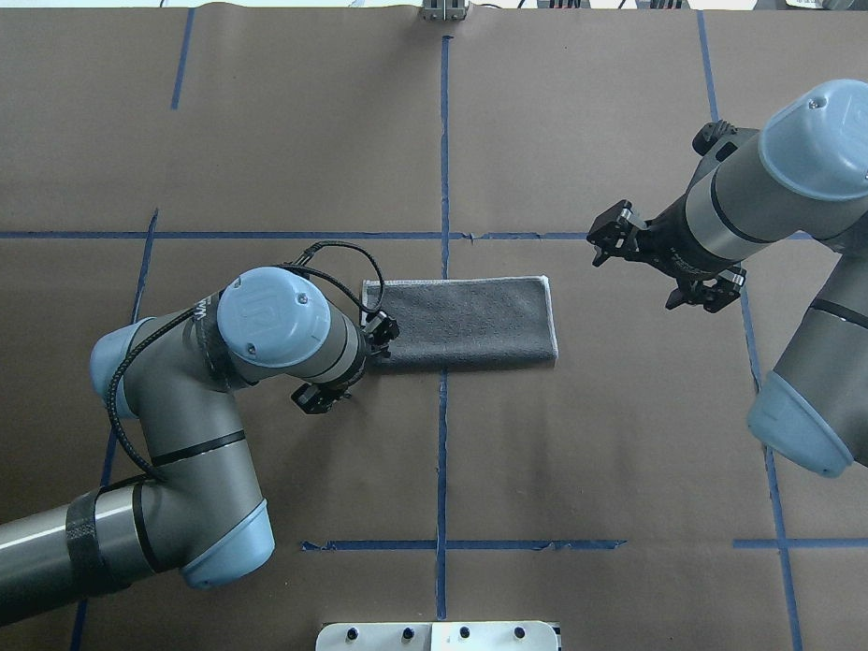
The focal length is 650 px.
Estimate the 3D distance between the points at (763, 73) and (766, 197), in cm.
66.4
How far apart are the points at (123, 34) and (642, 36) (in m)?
0.808
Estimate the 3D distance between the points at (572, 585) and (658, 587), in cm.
9.8
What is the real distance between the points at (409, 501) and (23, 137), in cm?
75.9
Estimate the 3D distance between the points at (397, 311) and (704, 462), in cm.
42.3
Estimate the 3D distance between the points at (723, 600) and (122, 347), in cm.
67.3
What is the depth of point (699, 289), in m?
0.665
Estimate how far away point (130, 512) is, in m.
0.504
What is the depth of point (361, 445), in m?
0.795
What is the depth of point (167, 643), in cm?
71.3
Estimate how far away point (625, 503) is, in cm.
77.3
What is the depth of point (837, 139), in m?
0.394
